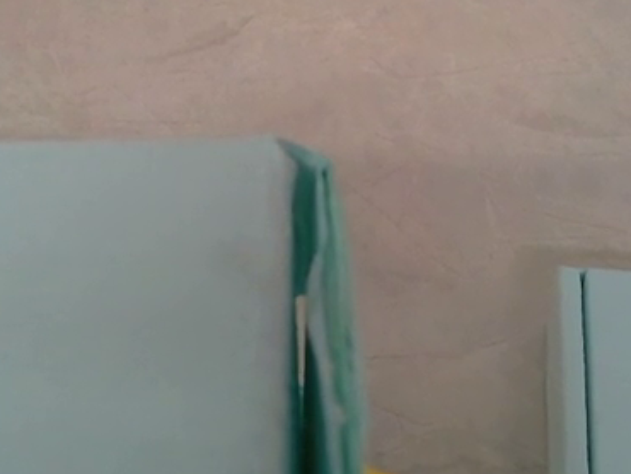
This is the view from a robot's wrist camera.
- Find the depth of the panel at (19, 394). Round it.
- Somewhere near 6 cm.
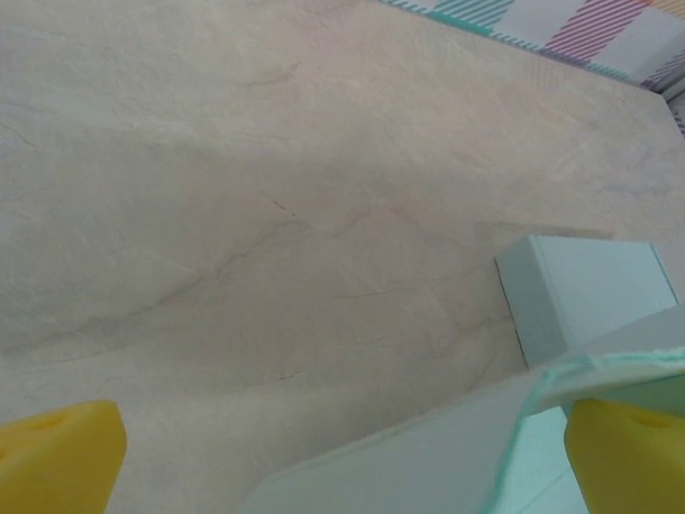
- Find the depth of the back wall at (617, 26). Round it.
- Somewhere near 56 cm.
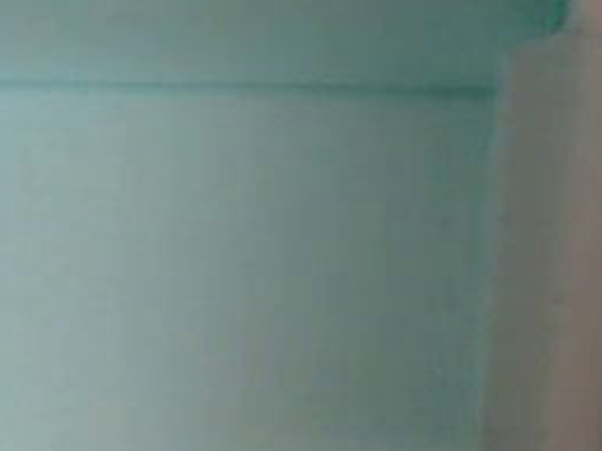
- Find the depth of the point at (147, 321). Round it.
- Somewhere near 13 cm.
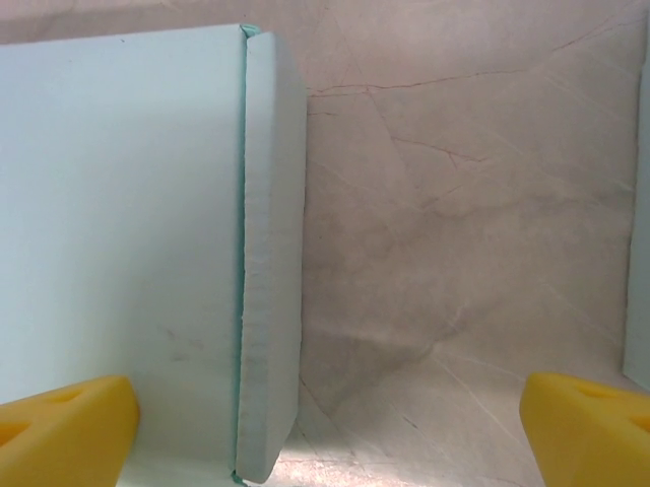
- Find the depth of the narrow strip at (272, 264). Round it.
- Somewhere near 9 cm.
